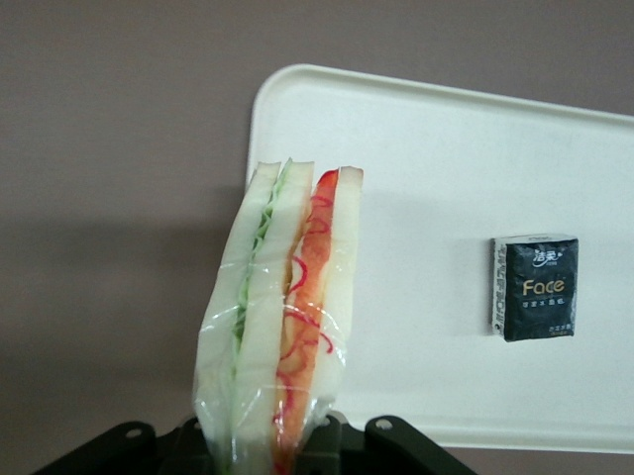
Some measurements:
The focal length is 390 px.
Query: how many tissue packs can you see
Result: Just one.
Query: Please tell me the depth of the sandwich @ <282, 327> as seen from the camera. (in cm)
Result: Roughly 11.5 centimeters.
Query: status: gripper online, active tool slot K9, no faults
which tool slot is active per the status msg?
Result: The active tool slot is K9.
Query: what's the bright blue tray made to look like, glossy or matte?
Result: The tray is white, not blue; looks matte.
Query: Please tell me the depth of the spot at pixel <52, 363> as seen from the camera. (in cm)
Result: Estimated at 27.2 centimeters.
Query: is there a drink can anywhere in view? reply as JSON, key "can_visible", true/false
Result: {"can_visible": false}
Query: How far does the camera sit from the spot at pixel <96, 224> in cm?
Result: Its depth is about 26.2 centimeters.
